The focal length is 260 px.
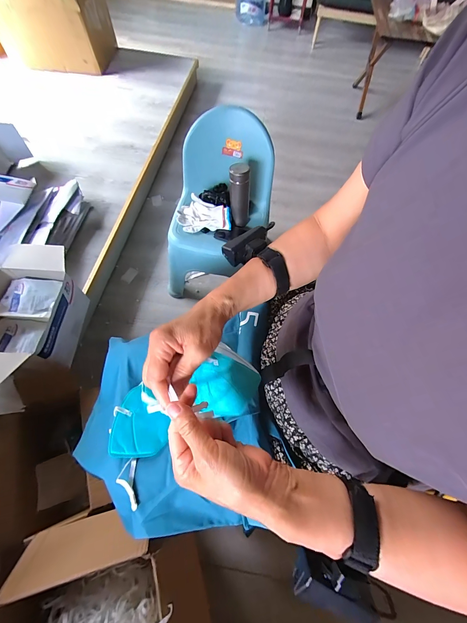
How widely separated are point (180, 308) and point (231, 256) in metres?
0.728

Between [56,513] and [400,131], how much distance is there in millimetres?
1023

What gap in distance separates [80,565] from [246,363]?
515 mm

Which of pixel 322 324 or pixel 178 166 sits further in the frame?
pixel 178 166

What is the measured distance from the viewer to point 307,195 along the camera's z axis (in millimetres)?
1356

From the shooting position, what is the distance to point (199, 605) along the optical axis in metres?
0.493

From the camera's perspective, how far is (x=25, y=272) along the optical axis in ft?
2.464

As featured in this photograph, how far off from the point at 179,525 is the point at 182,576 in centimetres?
18.7

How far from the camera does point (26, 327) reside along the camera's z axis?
0.780 meters

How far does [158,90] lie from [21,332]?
1.394 m

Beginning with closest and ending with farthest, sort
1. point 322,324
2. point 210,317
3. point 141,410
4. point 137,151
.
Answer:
point 322,324, point 210,317, point 141,410, point 137,151

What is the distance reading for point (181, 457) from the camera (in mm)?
251

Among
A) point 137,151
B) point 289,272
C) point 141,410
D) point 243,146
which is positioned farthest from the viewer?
point 137,151

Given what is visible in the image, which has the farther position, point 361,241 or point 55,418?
point 55,418

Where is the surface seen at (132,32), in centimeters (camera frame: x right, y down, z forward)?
(-64.5, -177.0, 164.4)

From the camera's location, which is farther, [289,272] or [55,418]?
[55,418]

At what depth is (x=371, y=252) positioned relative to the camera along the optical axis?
0.218 m

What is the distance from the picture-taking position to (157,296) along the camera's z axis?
1071 millimetres

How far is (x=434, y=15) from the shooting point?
1.294 metres

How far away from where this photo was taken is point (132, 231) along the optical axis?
1146 mm

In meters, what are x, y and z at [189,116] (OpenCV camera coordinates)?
(-0.265, -1.175, 1.560)

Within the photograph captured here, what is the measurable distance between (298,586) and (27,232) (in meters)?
1.136

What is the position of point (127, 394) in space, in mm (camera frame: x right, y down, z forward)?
(-185, 143, 450)
